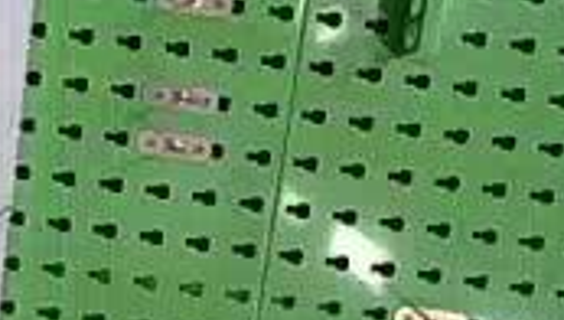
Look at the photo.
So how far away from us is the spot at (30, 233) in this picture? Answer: Maybe 721 millimetres.
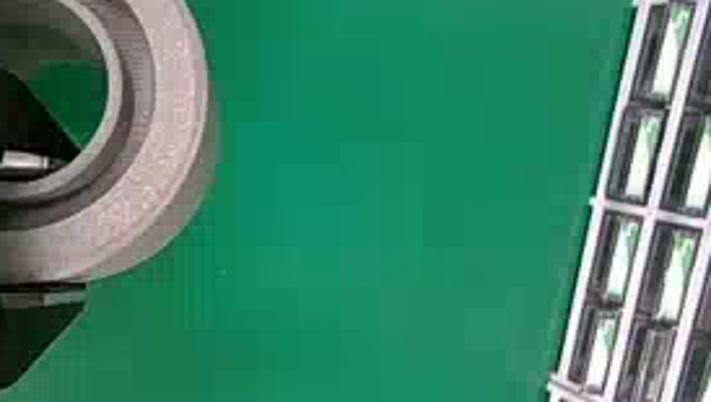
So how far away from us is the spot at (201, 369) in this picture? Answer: Maybe 300 millimetres.
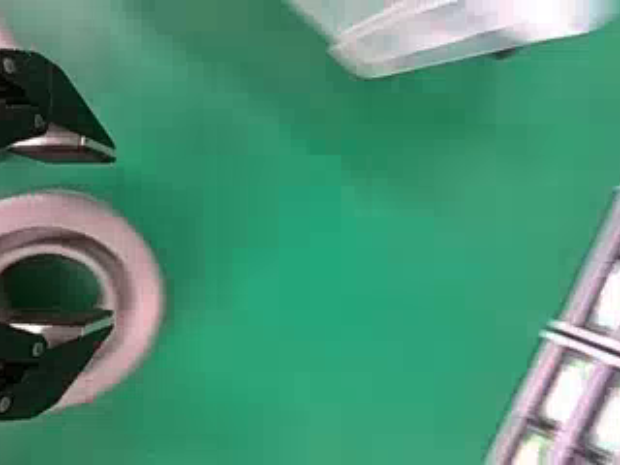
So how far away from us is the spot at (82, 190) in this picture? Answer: Maybe 226 millimetres.
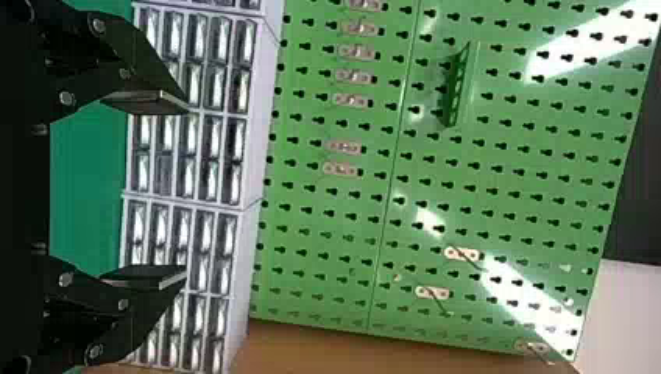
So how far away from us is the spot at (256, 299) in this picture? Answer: Maybe 787 millimetres.
